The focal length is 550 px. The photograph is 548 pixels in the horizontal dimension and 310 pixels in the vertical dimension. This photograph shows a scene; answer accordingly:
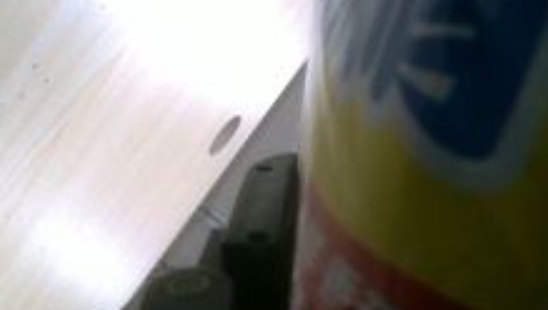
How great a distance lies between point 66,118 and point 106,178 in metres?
0.099

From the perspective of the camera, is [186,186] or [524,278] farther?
[186,186]

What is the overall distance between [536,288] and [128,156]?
38.6 cm

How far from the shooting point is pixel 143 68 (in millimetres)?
347

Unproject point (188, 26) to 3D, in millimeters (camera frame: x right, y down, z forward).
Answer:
(-54, -83, 360)

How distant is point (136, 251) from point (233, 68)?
233 millimetres

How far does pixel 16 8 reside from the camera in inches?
9.10

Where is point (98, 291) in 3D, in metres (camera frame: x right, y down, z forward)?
(-0.175, 0.138, 0.564)

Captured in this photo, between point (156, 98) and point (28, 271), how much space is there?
154 mm

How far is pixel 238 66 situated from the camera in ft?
1.566

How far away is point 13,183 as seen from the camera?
314 millimetres

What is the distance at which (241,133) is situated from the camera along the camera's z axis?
0.622 meters

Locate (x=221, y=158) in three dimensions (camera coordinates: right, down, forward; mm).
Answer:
(-58, 4, 623)

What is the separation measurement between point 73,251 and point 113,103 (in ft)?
0.516

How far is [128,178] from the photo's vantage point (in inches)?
17.34

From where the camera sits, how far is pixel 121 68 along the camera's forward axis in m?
0.326

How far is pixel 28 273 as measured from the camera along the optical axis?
40.3 cm

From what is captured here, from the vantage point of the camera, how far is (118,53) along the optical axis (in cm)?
31.4

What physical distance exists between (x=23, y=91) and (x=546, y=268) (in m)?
0.266
